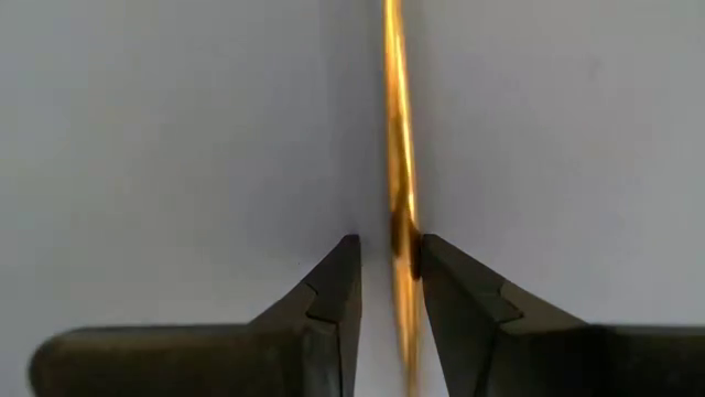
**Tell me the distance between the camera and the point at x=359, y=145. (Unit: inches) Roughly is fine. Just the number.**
4

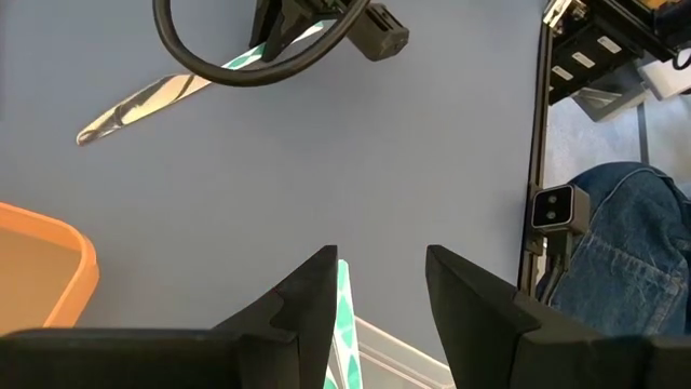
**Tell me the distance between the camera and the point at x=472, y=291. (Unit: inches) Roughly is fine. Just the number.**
3

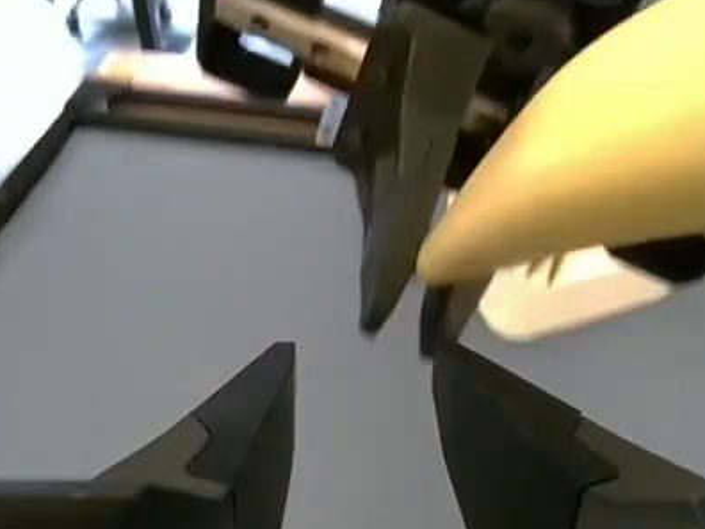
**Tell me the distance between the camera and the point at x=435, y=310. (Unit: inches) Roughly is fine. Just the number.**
5

